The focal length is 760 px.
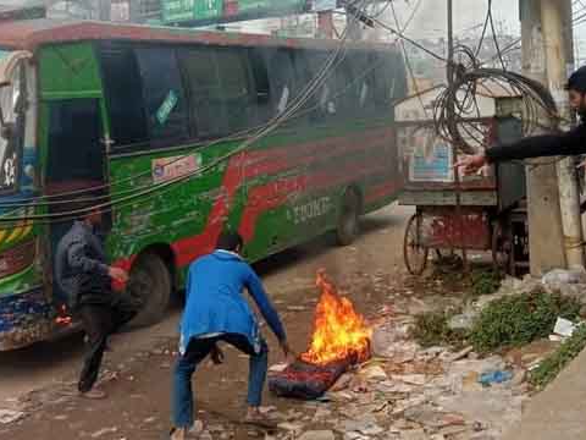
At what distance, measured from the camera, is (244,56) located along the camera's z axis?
374 inches

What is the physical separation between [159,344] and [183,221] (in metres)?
1.46

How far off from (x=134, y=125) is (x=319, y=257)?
462 centimetres

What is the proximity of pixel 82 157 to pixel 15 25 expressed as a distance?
49.8 inches

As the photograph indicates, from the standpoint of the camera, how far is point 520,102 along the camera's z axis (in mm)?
8528

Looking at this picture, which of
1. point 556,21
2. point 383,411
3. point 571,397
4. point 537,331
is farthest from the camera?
point 556,21

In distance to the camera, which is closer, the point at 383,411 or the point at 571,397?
the point at 571,397

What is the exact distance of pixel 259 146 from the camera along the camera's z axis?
958cm

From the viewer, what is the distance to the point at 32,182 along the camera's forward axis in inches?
247

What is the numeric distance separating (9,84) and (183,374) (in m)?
2.77

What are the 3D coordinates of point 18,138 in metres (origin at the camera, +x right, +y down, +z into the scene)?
(-2.23, -0.66, 6.19)

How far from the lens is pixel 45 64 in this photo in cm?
646

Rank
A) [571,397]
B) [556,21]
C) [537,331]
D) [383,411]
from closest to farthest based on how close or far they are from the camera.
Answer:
[571,397] < [383,411] < [537,331] < [556,21]

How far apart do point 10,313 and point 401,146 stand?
4.82 meters

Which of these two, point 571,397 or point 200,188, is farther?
point 200,188

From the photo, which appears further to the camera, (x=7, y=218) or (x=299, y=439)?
(x=7, y=218)

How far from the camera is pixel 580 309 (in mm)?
6469

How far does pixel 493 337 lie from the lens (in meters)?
6.25

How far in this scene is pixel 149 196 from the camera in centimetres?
763

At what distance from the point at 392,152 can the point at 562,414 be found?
957 centimetres

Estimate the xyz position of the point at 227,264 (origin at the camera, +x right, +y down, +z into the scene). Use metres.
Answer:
(-0.42, 0.29, 4.89)

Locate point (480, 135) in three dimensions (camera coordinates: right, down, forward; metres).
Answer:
(2.04, -0.93, 8.34)

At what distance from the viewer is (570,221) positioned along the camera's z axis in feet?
25.1
